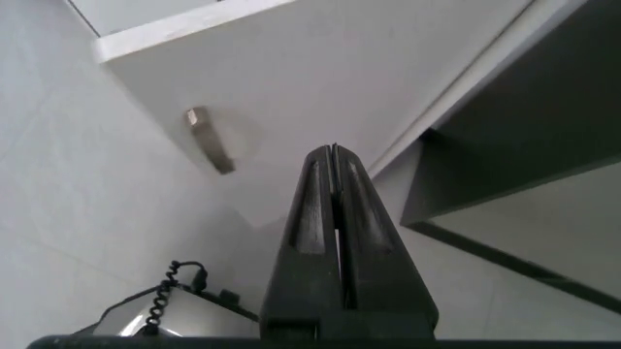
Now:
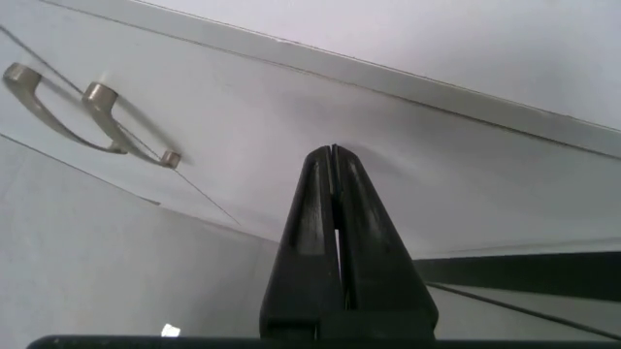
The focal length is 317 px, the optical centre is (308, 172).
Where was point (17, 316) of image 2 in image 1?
[43, 212]
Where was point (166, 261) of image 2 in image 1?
[180, 180]
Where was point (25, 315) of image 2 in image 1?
[50, 212]
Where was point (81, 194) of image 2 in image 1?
[110, 112]
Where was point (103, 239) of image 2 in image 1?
[125, 154]
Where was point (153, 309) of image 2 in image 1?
[164, 221]
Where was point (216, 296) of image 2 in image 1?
[222, 216]
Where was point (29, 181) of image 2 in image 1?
[64, 96]
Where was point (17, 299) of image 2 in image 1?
[44, 197]
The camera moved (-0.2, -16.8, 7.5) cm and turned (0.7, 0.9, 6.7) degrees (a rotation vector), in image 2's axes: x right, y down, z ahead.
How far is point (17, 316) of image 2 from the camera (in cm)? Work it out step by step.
Match in image 1: (43, 212)
Lens distortion: small
Without the rotation = (43, 212) rotated by (-0.7, -0.9, -6.7) degrees = (41, 248)
Shift in y = 248 - 316 = -68 px
Pixels from centre = 248 - 172 = 76 px
Depth = (focal length · move down - pixels from centre · move ahead) / shift = (317 · (-16.8) - 76 · 7.5) / (-68) = (-5325.6 - 570) / (-68) = -5895.6 / (-68) = 86.7 cm
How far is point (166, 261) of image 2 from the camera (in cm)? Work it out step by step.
Match in image 1: (180, 180)
Lens distortion: small
Without the rotation = (180, 180) rotated by (-0.7, -0.9, -6.7) degrees = (176, 199)
Shift in y = 199 - 261 = -62 px
Pixels from centre = 199 - 172 = 27 px
Depth = (focal length · move down - pixels from centre · move ahead) / shift = (317 · (-16.8) - 27 · 7.5) / (-62) = (-5325.6 - 202.5) / (-62) = -5528.1 / (-62) = 89.2 cm
